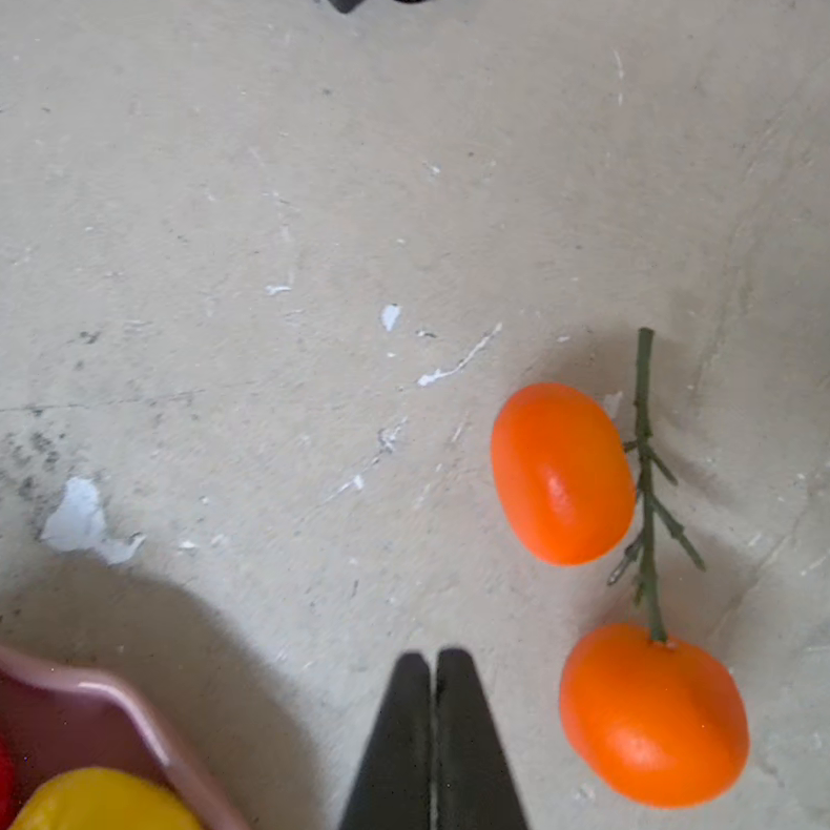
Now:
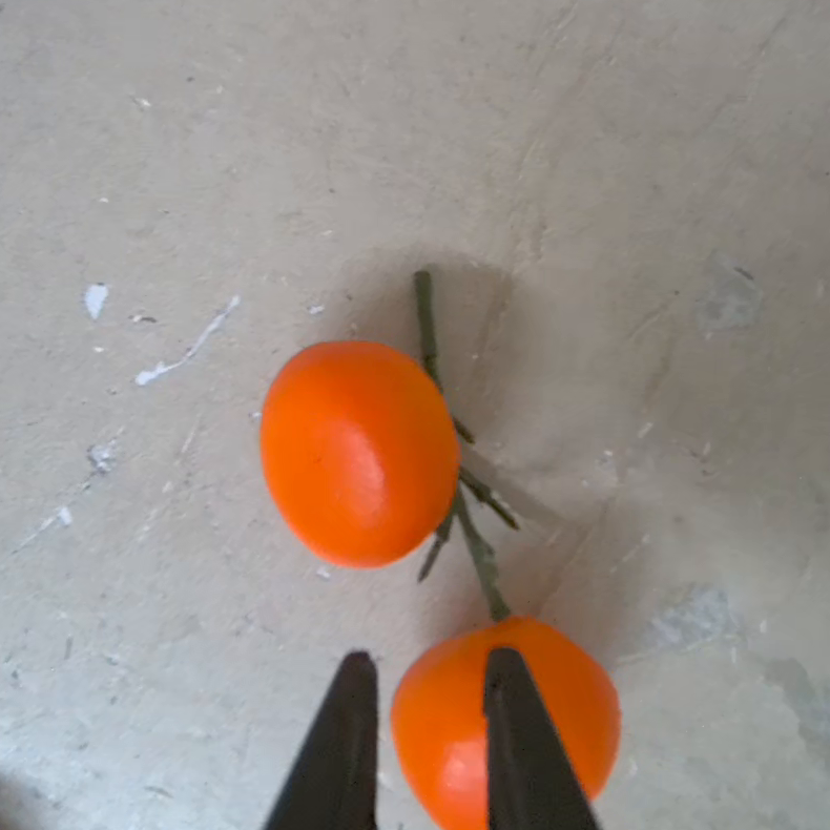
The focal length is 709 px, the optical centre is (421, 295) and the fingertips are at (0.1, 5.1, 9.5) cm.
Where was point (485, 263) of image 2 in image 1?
[701, 314]
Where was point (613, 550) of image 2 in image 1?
[803, 556]
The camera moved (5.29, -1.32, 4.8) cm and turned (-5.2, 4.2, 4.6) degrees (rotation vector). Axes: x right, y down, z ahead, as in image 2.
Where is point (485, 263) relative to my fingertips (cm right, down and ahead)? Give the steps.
Same point in image 1: (701, 314)
Lens distortion: small
With the camera's turn undone = (701, 314) rotated by (5.2, -4.2, -4.6) degrees = (641, 230)
Disparity in x = 641 - 485 = 156 px
Pixels from centre = 641 - 421 = 220 px
Depth = (focal length × move right - pixels from centre × move ahead) / disparity = (709 × 5.29 - 220 × 4.8) / 156 = (3750.61 - 1056) / 156 = 2694.61 / 156 = 17.3 cm
Right of the camera = (x - centre x) × depth / focal length = (485 - 421) × 17.3 / 709 = 1.6 cm
Down from the camera = (y - centre y) × depth / focal length = (263 - 295) × 17.3 / 709 = -0.8 cm
From the fingertips = (right, down, depth) - fingertips = (1.6, -0.8, 17.3) - (0.1, 5.1, 9.5) = (1.5, -5.9, 7.8) cm
Between the fingers? no
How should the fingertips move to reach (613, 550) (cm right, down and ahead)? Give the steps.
Same point in image 1: (803, 556)
Lens distortion: small
With the camera's turn undone = (803, 556) rotated by (5.2, -4.2, -4.6) degrees = (745, 450)
Disparity in x = 745 - 613 = 132 px
Pixels from centre = 745 - 421 = 324 px
Depth = (focal length × move right - pixels from centre × move ahead) / disparity = (709 × 5.29 - 324 × 4.8) / 132 = (3750.61 - 1555.2) / 132 = 2195.41 / 132 = 16.6 cm
Right of the camera ≈ 4.5 cm
Down from the camera ≈ 5.6 cm
From the fingertips = (right, down, depth) - fingertips = (4.5, 5.6, 16.6) - (0.1, 5.1, 9.5) = (4.4, 0.5, 7.1) cm
Between the fingers? no
